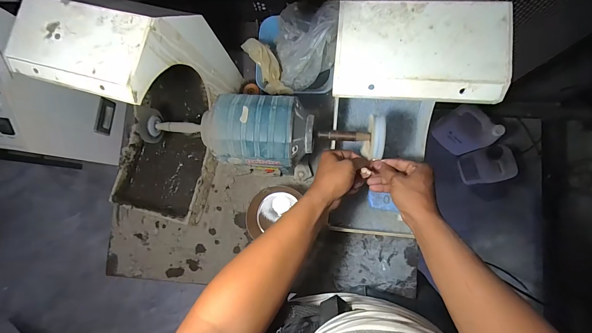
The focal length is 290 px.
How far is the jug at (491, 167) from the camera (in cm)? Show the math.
Opposite edges: (459, 174), (514, 157)
Real size ≈ 24.0 cm
Size in the image = √((514 - 459)² + (174 - 157)²) = 58 px
Depth = focal length · real size / size in the image = 290 · 24.0 / 58 = 120.0 cm
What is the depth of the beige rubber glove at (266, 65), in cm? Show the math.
Opposite edges: (251, 37), (281, 94)
Real size ≈ 14.3 cm
Size in the image = √((281 - 251)² + (94 - 37)²) = 64 px
Depth = focal length · real size / size in the image = 290 · 14.3 / 64 = 64.8 cm
